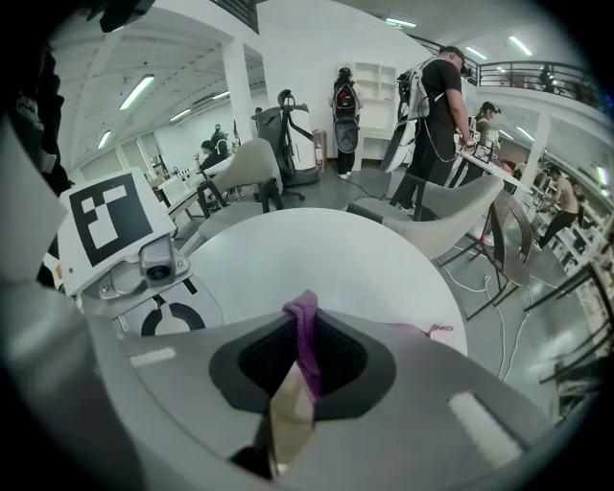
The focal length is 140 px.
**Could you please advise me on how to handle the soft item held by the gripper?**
Keep a gentle but steady grip on it so that it doesn't slip or snag.

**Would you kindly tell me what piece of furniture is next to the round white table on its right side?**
A light grey chair.

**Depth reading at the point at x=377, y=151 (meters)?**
About 2.48 meters.

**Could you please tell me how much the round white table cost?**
Sorry, the photo can't tell me that.

